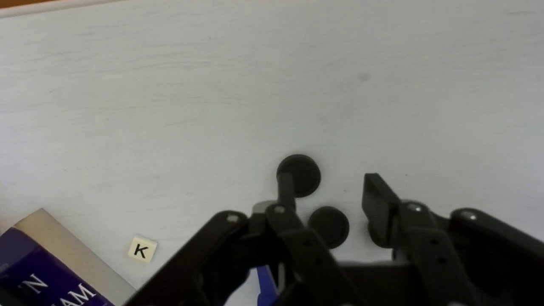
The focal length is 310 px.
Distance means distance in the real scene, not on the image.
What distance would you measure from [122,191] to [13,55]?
0.11m

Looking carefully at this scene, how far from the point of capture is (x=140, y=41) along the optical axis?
0.20 m

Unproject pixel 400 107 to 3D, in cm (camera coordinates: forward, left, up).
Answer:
(21.0, -8.5, 3.2)

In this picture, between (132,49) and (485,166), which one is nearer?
(132,49)

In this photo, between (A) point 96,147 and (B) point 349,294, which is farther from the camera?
(A) point 96,147

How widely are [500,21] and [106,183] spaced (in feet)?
0.94

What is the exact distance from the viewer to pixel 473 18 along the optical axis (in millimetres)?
191

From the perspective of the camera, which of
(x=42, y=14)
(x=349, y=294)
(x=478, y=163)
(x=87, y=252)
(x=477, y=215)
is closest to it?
(x=349, y=294)

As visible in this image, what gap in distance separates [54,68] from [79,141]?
5.1 centimetres

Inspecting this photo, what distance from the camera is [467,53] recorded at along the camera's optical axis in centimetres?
19.8

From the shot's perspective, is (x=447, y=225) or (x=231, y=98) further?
(x=231, y=98)

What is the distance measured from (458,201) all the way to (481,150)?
41 millimetres

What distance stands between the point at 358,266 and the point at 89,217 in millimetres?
223

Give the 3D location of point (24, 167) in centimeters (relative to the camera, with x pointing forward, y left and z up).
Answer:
(22.9, 18.3, -0.9)

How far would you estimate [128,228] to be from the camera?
0.800 ft

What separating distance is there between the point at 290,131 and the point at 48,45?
0.17 m

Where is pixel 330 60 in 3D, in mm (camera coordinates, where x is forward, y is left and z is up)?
(201, -36, 61)

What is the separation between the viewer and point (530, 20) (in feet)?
0.63

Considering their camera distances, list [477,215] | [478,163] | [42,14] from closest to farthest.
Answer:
[477,215] → [42,14] → [478,163]

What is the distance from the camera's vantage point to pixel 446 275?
0.08 m

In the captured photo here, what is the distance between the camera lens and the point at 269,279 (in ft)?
0.80

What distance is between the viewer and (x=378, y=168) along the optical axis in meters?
0.23

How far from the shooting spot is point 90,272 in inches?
9.24
